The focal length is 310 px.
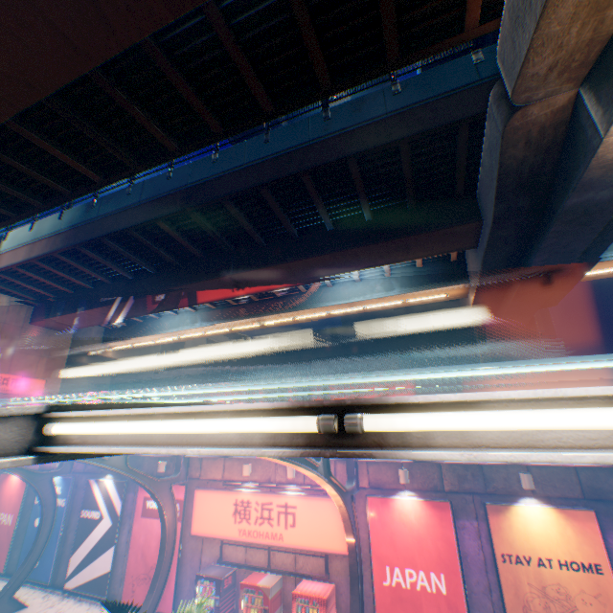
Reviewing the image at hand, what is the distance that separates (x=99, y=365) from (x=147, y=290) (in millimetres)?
15473

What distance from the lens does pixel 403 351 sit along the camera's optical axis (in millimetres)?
32438

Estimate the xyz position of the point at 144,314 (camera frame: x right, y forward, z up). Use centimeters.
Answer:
(-1306, 2466, -65)

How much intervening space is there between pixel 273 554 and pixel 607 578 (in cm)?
967

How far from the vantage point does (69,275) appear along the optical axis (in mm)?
18094

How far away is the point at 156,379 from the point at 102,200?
3375 centimetres

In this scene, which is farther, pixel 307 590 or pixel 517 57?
pixel 307 590

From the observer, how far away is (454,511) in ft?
31.3

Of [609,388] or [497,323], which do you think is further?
[497,323]

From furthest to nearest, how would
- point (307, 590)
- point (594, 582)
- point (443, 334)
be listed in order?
point (443, 334) → point (307, 590) → point (594, 582)

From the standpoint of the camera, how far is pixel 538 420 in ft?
4.01

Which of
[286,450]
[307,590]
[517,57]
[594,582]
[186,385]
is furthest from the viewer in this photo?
[186,385]

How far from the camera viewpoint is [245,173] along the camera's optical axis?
39.7 ft

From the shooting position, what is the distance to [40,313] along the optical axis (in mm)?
20531

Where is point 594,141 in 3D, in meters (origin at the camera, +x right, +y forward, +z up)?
(6.34, 6.75, 3.64)

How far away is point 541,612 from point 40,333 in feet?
93.7

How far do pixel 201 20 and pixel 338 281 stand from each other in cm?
1379

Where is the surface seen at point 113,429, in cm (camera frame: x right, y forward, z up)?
(-128, 204, -82)

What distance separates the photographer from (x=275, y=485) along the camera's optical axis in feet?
38.5

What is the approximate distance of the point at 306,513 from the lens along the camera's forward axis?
10.8 metres

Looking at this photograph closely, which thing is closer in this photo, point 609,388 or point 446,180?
point 609,388

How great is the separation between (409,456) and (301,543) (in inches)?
471

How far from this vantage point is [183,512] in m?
12.8
